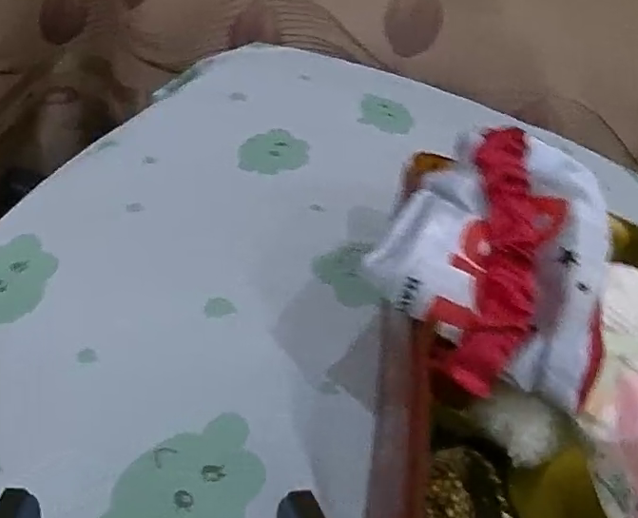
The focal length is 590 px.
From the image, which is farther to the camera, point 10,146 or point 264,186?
point 10,146

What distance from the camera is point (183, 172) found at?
32.8 centimetres

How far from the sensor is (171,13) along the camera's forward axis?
523 mm

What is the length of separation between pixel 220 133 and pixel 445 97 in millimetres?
237

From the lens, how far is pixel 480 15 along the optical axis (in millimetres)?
481

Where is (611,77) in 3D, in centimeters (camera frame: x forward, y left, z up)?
(47.0, -27.6, 16.9)

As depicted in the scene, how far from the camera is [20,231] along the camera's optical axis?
0.26 meters

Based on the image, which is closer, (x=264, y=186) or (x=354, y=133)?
(x=264, y=186)

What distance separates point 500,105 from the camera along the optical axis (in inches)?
20.71

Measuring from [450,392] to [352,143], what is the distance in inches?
10.08

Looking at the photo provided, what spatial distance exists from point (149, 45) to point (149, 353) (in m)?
0.42

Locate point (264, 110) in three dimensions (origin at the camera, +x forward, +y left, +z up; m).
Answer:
(0.418, 0.036, 0.108)

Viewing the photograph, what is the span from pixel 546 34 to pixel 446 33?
93 millimetres

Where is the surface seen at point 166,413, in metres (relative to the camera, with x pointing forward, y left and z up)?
(0.202, 0.054, -0.056)

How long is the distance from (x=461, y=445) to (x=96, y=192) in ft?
0.73

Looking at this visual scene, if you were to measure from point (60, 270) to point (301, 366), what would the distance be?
0.12m

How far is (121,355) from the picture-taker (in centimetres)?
21.7

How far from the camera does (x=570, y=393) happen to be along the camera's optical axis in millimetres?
169

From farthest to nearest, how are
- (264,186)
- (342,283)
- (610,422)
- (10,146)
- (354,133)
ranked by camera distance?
1. (10,146)
2. (354,133)
3. (264,186)
4. (342,283)
5. (610,422)

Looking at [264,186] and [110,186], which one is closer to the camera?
[110,186]

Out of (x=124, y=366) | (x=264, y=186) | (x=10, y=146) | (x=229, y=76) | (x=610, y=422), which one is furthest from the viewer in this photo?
(x=10, y=146)

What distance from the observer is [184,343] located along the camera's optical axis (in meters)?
0.23

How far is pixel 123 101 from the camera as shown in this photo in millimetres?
603
